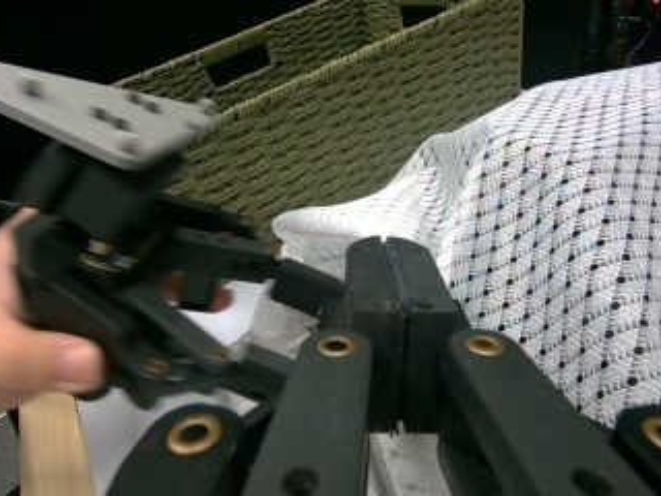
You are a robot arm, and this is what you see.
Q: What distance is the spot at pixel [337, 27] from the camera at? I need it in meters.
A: 0.59 meters, roughly.
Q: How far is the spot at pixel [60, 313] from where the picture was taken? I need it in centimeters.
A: Looks like 16 centimeters.
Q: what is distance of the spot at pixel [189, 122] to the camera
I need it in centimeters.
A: The depth is 17 centimeters.
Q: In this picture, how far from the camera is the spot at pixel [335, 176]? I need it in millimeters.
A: I'd say 370 millimeters.
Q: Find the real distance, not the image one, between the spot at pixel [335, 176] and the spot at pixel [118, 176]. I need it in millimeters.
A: I'd say 233 millimeters.
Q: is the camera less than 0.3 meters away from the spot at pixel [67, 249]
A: Yes
